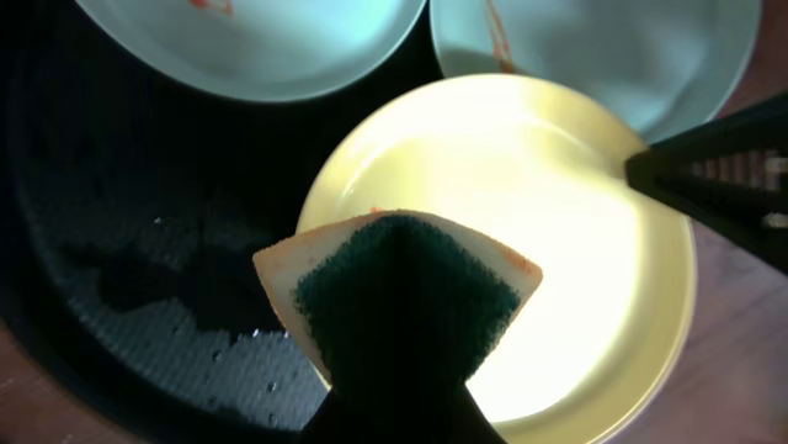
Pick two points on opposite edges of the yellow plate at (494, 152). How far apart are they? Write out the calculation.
Actual size ≈ 18.0 cm
Opposite edges: (390, 104), (664, 380)
Size in pixels = √((664 - 390)² + (380 - 104)²) = 389 px
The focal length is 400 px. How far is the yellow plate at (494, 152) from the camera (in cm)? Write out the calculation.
Depth = focal length × actual size / size in pixels = 400 × 18.0 / 389 = 18.5 cm
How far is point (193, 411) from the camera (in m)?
0.20
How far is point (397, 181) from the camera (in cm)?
19.5
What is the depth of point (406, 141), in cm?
19.2
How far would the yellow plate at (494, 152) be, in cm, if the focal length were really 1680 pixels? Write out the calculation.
Depth = focal length × actual size / size in pixels = 1680 × 18.0 / 389 = 77.7 cm
